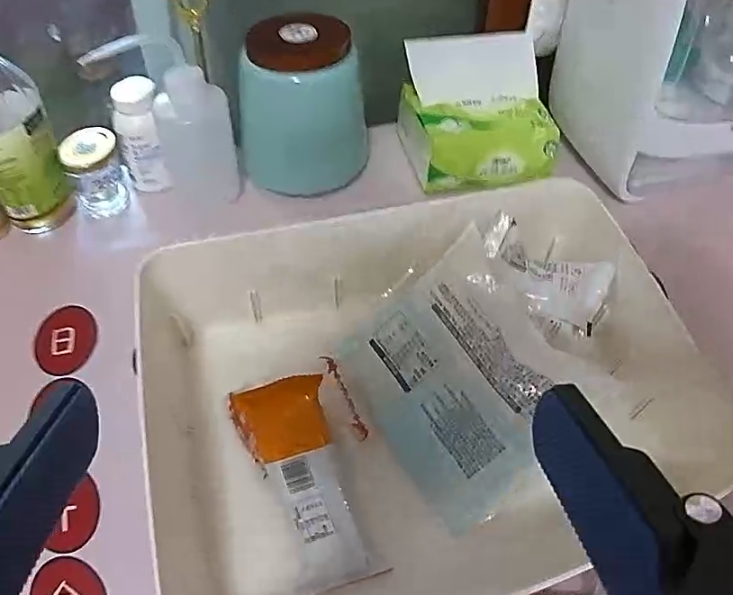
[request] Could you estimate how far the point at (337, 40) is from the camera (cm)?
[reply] 40.0
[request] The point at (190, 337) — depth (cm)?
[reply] 37.3
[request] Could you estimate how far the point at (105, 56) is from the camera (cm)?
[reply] 43.0
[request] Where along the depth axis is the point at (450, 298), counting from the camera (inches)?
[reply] 13.3
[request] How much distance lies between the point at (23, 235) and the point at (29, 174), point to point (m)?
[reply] 0.076
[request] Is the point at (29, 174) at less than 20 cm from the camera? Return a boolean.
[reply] False
